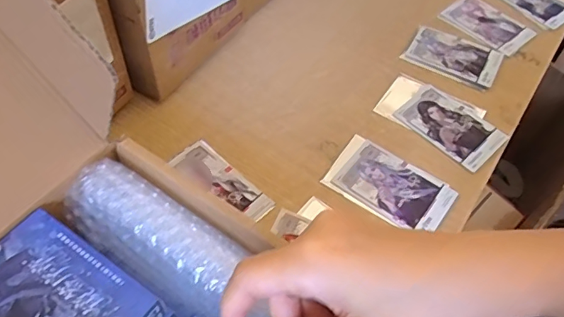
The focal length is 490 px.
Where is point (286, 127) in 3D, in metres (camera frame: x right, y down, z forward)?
(0.005, -0.030, 0.486)

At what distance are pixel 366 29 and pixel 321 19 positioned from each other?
55mm

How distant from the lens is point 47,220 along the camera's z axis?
30.3 centimetres

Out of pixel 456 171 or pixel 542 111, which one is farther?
pixel 542 111

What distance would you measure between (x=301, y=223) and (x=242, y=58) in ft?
0.716

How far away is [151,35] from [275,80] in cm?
15.3

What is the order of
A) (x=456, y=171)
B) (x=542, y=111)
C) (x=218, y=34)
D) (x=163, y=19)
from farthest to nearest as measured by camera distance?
(x=542, y=111)
(x=218, y=34)
(x=456, y=171)
(x=163, y=19)

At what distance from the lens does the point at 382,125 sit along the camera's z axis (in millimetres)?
493

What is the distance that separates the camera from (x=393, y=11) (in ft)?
1.984

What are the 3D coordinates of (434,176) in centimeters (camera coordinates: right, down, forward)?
(14.3, 1.7, 45.7)

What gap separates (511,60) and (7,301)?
549 mm

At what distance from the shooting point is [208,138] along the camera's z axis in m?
0.471

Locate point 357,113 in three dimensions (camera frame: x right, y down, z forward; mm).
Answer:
(78, -47, 503)

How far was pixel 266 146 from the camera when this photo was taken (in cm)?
47.0

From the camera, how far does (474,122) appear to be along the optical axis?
50.0 centimetres

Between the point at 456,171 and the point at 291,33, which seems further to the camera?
the point at 291,33

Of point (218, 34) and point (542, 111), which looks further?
point (542, 111)

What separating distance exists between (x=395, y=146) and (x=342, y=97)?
0.273ft

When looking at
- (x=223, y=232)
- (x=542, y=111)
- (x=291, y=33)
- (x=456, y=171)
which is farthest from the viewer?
(x=542, y=111)

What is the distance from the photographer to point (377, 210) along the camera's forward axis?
435mm

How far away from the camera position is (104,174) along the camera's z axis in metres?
0.324

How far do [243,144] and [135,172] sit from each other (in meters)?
0.149

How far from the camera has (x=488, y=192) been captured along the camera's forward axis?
2.496 feet
